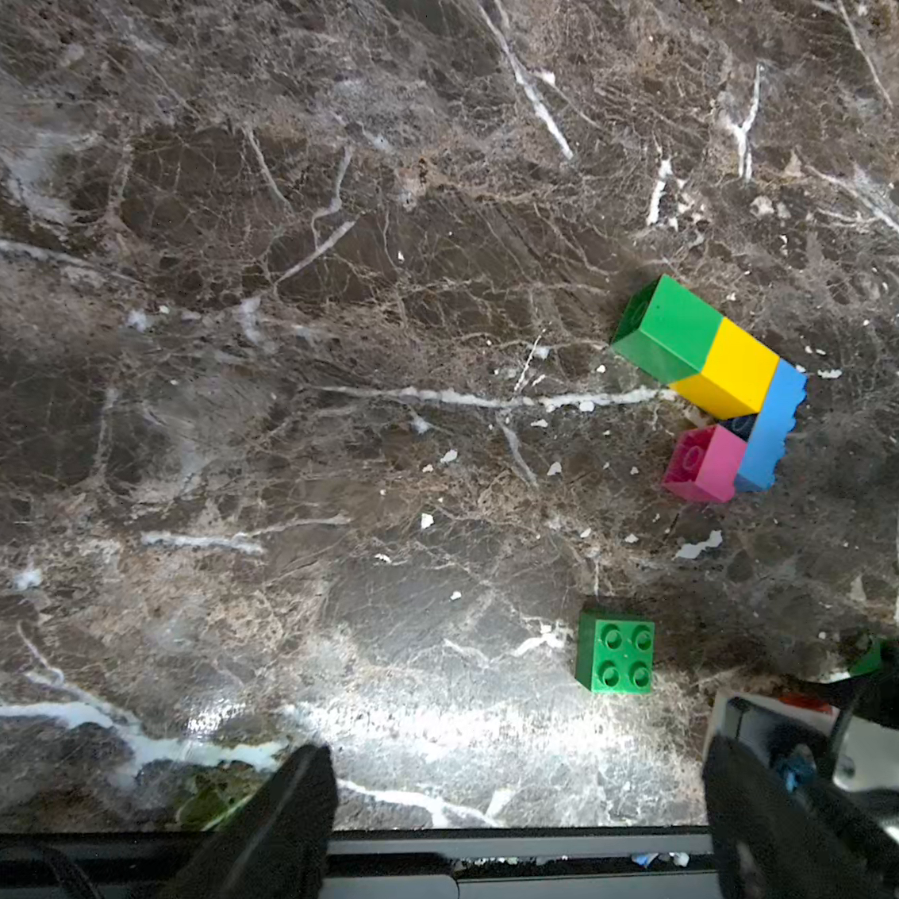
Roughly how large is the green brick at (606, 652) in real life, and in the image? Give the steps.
Physical size ≈ 3.6 cm
Opposite edges: (578, 651), (652, 655)
Size in pixels = √((652 - 578)² + (655 - 651)²) = 74 px
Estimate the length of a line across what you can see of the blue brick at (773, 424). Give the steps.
Physical size ≈ 6.7 cm
Opposite edges: (749, 491), (795, 368)
Size in pixels = √((795 - 749)² + (491 - 368)²) = 131 px
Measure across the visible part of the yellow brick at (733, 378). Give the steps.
Physical size ≈ 3.7 cm
Opposite edges: (707, 358), (763, 400)
Size in pixels = √((763 - 707)² + (400 - 358)²) = 70 px
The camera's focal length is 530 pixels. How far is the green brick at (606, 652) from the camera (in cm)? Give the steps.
Distance from the camera = focal length · physical size / size in pixels = 530 · 3.6 / 74 = 25.8 cm
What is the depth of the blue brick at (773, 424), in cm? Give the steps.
Distance from the camera = focal length · physical size / size in pixels = 530 · 6.7 / 131 = 27.1 cm
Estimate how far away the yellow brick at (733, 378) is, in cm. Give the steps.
Distance from the camera = focal length · physical size / size in pixels = 530 · 3.7 / 70 = 28.0 cm
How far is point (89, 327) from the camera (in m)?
0.219
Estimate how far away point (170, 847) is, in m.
0.215
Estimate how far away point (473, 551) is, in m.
0.257
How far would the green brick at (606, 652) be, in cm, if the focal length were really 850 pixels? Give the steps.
Distance from the camera = focal length · physical size / size in pixels = 850 · 3.6 / 74 = 41.4 cm
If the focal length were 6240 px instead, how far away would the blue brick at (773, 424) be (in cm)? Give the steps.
Distance from the camera = focal length · physical size / size in pixels = 6240 · 6.7 / 131 = 319.1 cm
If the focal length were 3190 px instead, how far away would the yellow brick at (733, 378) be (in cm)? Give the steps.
Distance from the camera = focal length · physical size / size in pixels = 3190 · 3.7 / 70 = 168.6 cm
